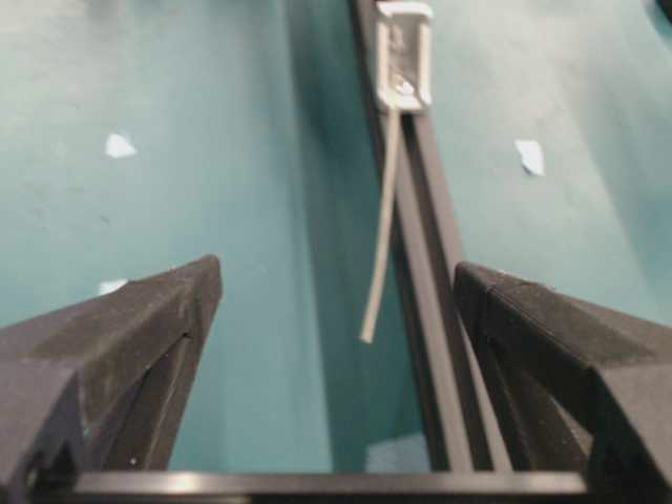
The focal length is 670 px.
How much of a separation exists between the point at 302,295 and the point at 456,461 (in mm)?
86

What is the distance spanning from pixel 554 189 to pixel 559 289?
5.0 centimetres

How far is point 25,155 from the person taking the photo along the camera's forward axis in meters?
0.26

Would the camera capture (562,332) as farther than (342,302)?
No

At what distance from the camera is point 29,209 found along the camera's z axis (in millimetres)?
252

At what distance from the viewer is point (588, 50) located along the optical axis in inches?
13.57

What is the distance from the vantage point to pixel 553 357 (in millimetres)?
110

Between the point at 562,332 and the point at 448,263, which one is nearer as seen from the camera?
the point at 562,332

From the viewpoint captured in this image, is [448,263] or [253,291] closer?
[448,263]

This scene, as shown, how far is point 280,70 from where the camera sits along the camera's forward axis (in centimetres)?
30.7

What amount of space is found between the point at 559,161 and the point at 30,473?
0.27 metres

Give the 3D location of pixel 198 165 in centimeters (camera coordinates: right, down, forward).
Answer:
(-5.2, -3.4, 27.3)

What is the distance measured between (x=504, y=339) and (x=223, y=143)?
17.6 centimetres

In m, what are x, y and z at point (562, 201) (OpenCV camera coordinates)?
(0.103, -0.020, 0.290)

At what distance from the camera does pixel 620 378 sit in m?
0.09

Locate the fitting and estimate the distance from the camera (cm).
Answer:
[404, 59], 25.8 cm

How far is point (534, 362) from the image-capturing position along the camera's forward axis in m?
0.12

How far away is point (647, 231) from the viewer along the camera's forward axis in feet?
0.94
